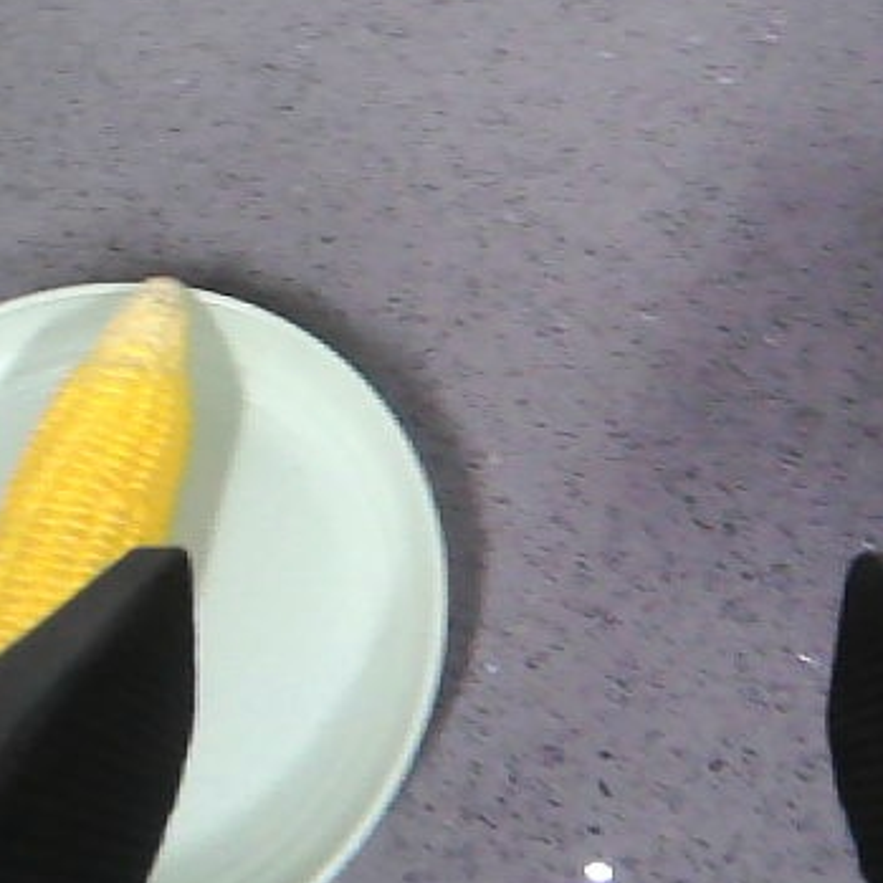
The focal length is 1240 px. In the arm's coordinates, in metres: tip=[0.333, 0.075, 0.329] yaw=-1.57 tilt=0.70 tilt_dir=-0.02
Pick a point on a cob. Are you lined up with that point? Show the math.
Cob: at (94, 489)
Spot straight below the gripper: (482, 717)
Error right in the picture ≈ -0.106 m
Error up in the picture ≈ 0.056 m
Picture right, in the arm's axes = (cos(yaw), sin(yaw)) = (cos(-1.57), sin(-1.57)) = (0.001, -1.000)
Picture up, in the arm's axes = (-sin(yaw), cos(yaw)) = (1.000, 0.001)
Move = error right × picture right + error up × picture up = -0.106 × (0.001, -1.000) + 0.056 × (1.000, 0.001) = (0.056, 0.106) m
New position = tip + move = (0.333, 0.075) + (0.056, 0.106) = (0.389, 0.181) m
Distance to move = √(0.056² + 0.106²) = 0.120 m
Lined up (within 0.02 m)? 0.120 ≥ 0.02, so no
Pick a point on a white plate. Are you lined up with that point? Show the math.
White plate: at (312, 540)
Spot straight below the gripper: (482, 717)
Error right in the picture ≈ -0.052 m
Error up in the picture ≈ 0.049 m
Picture right, in the arm's axes = (cos(yaw), sin(yaw)) = (cos(-1.57), sin(-1.57)) = (0.001, -1.000)
Picture up, in the arm's axes = (-sin(yaw), cos(yaw)) = (1.000, 0.001)
Move = error right × picture right + error up × picture up = -0.052 × (0.001, -1.000) + 0.049 × (1.000, 0.001) = (0.049, 0.052) m
New position = tip + move = (0.333, 0.075) + (0.049, 0.052) = (0.382, 0.127) m
Distance to move = √(0.049² + 0.052²) = 0.071 m
Lined up (within 0.02 m)? 0.071 ≥ 0.02, so no
